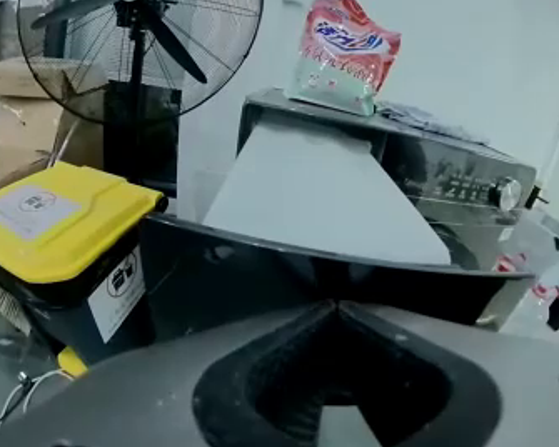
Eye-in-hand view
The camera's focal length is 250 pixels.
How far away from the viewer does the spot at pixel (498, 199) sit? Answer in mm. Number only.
359

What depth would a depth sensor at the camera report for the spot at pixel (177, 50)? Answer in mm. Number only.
652

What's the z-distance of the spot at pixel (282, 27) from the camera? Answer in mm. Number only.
829

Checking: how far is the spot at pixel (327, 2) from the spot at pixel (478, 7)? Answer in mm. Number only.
1052

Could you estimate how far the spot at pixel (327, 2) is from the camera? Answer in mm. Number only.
387

